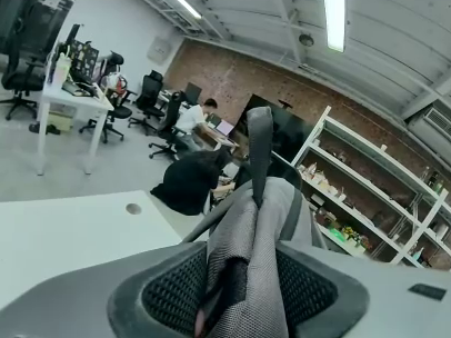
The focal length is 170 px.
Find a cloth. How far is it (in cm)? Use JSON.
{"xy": [193, 117], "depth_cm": 248.5}
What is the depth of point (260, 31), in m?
2.83
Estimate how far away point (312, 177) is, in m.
2.27
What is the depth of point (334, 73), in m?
2.64
